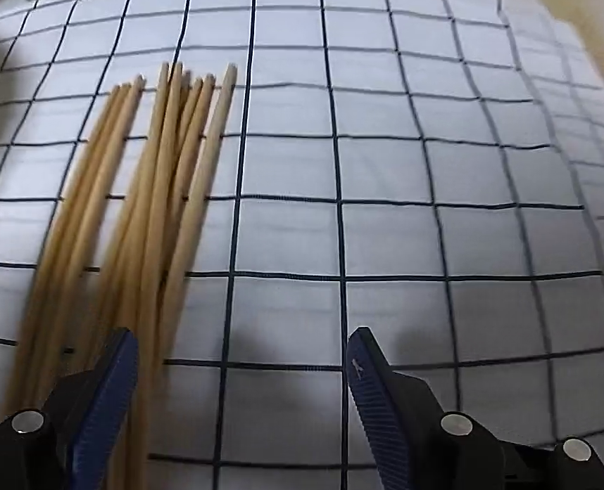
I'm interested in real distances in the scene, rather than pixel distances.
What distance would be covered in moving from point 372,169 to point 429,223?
40mm

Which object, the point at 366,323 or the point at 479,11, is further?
the point at 479,11

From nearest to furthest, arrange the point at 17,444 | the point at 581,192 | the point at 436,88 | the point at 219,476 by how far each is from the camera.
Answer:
the point at 17,444 < the point at 219,476 < the point at 581,192 < the point at 436,88

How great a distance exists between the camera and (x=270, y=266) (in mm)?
184

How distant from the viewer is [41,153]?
0.21 m

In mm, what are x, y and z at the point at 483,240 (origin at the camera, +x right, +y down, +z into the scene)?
(88, -2, 195)

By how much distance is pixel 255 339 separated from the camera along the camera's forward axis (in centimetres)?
16.9

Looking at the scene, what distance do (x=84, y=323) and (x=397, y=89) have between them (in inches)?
8.24

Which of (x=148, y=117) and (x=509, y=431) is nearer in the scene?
(x=509, y=431)

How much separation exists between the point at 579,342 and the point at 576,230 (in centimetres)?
6.1

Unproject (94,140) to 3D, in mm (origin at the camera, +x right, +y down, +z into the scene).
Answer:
(-111, -57, 210)

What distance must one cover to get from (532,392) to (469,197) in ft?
0.32

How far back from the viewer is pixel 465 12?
0.894ft

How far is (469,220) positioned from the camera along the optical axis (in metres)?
0.20

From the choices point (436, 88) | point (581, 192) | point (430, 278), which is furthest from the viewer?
point (436, 88)

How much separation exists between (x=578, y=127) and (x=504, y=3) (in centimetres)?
11.7

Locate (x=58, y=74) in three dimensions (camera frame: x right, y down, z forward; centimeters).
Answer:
(-16.0, -11.6, 24.1)

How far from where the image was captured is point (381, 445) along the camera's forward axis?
89 mm

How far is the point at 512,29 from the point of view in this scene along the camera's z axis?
271 mm

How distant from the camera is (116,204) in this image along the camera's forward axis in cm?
19.6

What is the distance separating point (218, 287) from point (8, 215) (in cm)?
12.2

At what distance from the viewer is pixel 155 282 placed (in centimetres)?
17.4

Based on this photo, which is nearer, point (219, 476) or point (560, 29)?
point (219, 476)
